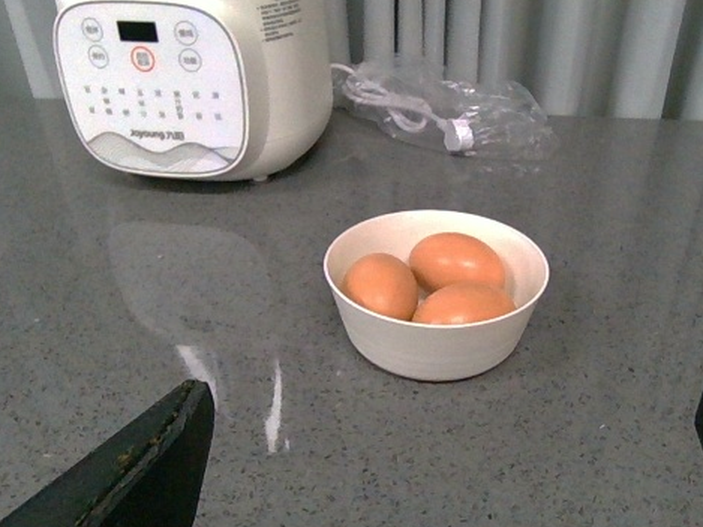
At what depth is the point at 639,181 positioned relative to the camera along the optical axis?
526 millimetres

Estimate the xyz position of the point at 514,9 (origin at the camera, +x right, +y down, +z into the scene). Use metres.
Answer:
(0.183, -0.285, 0.655)

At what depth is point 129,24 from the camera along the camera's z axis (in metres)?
0.439

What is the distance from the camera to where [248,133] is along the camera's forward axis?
47.0 cm

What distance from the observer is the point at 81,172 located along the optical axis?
56.8 centimetres

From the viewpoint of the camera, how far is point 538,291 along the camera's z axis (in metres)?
0.293

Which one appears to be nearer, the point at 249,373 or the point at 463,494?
the point at 463,494

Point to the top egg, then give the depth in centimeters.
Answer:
[457,261], 33.8 centimeters

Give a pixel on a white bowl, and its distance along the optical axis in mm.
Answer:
[438, 334], 275 mm

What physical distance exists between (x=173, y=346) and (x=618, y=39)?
61.2 cm

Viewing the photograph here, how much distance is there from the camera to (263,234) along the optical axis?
0.453 metres

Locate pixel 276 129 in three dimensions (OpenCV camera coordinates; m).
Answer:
(-0.060, -0.109, 0.490)

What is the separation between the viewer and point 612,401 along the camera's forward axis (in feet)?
0.948

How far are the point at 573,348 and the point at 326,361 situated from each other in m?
0.138

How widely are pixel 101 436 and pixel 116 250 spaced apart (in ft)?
0.609

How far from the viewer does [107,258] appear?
429 millimetres

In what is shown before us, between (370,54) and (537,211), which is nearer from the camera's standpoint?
(537,211)

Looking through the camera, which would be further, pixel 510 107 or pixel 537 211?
pixel 510 107

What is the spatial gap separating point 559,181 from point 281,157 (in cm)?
25.0
